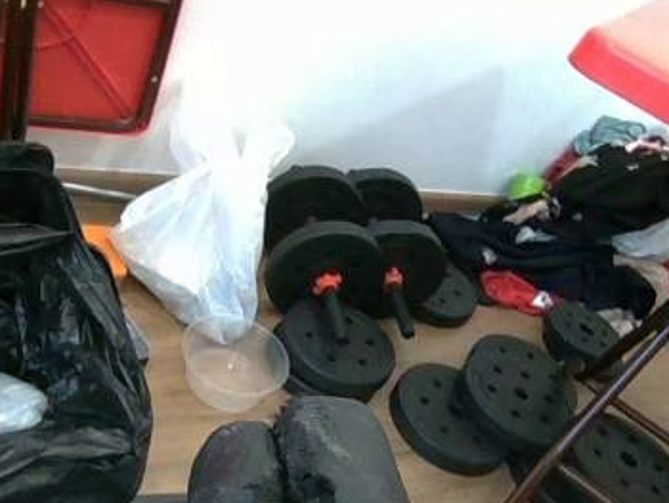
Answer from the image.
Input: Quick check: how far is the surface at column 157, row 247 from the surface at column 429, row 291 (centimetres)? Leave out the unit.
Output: 51.6
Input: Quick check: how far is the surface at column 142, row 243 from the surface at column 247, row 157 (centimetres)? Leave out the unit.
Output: 22.0
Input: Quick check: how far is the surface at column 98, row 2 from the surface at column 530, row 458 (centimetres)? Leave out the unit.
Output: 97.2
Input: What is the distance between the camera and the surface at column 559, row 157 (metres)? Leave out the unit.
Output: 1.907
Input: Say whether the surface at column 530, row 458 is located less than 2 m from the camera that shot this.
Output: Yes
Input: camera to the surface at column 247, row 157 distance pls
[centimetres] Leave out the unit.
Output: 124.2
